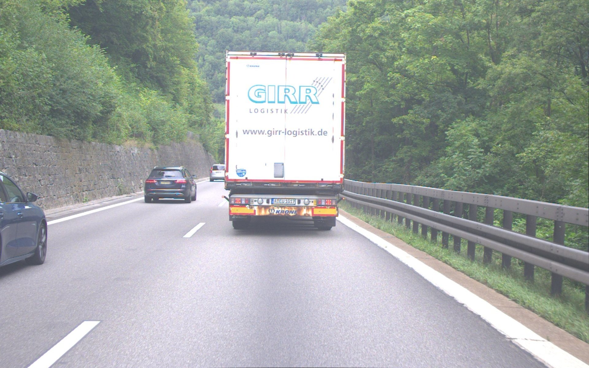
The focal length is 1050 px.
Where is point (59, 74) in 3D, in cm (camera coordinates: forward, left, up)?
(3359, 744, 337)

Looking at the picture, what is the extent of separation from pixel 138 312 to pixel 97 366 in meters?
3.05

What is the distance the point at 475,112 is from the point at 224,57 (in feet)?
105

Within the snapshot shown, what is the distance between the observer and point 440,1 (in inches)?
2310

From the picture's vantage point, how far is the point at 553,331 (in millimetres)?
10290

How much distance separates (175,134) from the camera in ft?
234

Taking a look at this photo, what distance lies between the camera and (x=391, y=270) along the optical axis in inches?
622

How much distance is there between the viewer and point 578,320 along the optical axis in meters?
10.3

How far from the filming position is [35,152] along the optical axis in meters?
31.3

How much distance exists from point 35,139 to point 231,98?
471 inches

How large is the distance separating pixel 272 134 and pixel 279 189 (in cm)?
115

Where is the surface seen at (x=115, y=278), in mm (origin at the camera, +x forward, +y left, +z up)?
(14044, 2368, -1304)

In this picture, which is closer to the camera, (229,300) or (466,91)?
(229,300)

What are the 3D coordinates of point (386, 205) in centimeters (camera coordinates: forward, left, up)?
(2975, -266, -69)

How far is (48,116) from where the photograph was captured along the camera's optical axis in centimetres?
3392

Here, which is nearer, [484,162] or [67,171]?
[67,171]

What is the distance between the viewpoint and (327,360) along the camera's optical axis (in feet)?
27.6

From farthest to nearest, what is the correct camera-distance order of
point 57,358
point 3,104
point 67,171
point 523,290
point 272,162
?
point 67,171, point 3,104, point 272,162, point 523,290, point 57,358

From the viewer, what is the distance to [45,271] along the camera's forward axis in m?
14.9

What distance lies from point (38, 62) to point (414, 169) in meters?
36.1

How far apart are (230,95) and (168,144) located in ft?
165

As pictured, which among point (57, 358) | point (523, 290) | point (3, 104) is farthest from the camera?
point (3, 104)

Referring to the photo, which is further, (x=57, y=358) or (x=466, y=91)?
(x=466, y=91)
